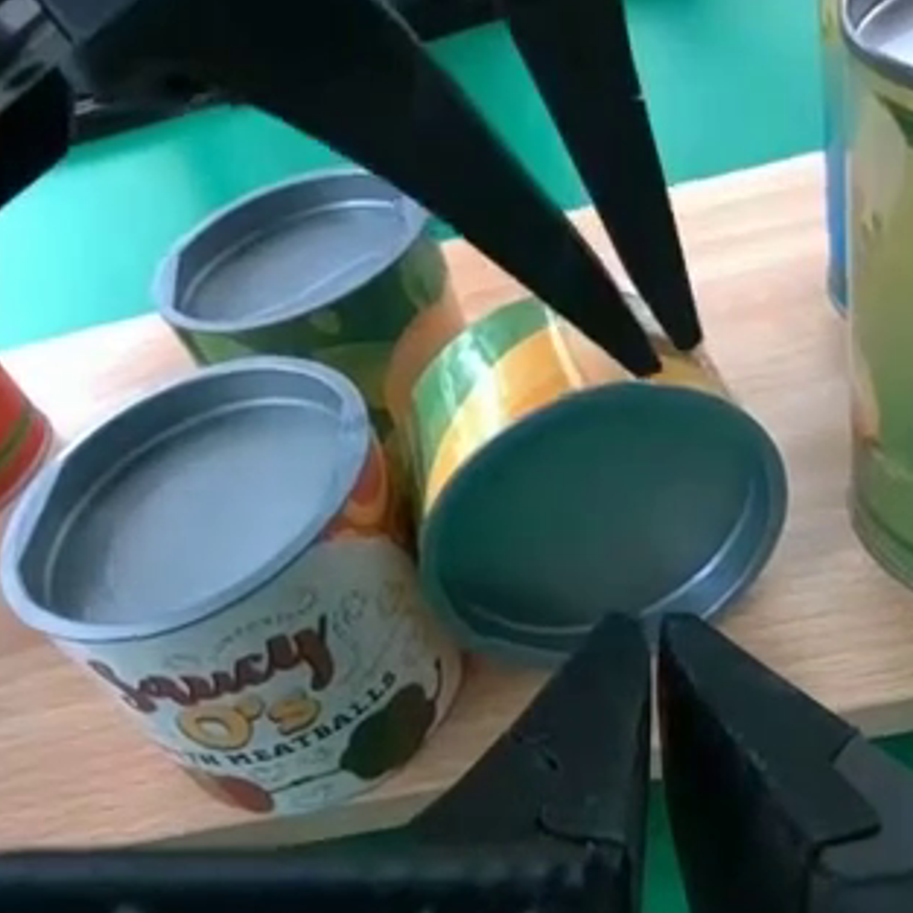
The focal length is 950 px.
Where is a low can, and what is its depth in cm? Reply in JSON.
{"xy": [599, 476], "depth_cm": 16.0}
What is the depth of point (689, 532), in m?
0.173
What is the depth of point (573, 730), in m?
0.074
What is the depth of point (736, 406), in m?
0.148
